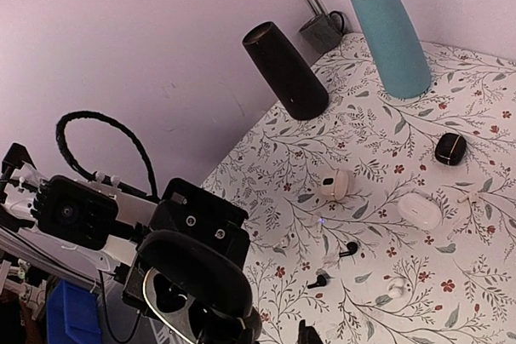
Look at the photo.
To tow the teal vase closer to the centre of the photo, which side of it should the rope be tied to, right or left? Answer in JSON.
Answer:
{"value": "left"}
Camera's-eye view: which sideways move, right or left, would risk hitting the teal vase? Answer in JSON.
Answer:
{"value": "right"}
If the camera panned right, would the small black case at pixel (451, 146)'s distance from the centre of the view grow? Answer in JSON.
Answer:
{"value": "no"}
